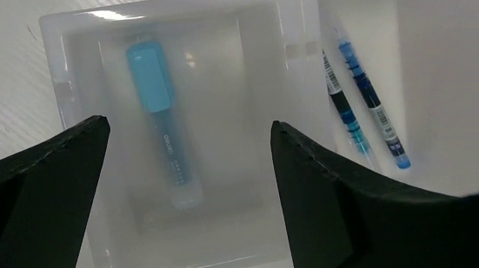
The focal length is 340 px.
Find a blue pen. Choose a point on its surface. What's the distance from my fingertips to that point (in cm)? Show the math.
Where the fingertips would meet: at (186, 127), depth ≈ 14.9 cm
Blue pen: at (145, 55), depth ≈ 21.8 cm
Forward = object depth − fingertip depth = 21.8 − 14.9 = 6.9 cm
Right of the fingertips ≈ -2.9 cm
Down from the fingertips ≈ -3.8 cm
Total distance = √(forward² + right² + down²) = √(6.9² + (-2.9)² + (-3.8)²) = 8.4 cm
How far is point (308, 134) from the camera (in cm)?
17.3
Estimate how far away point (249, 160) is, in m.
0.252
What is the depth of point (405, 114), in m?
0.262
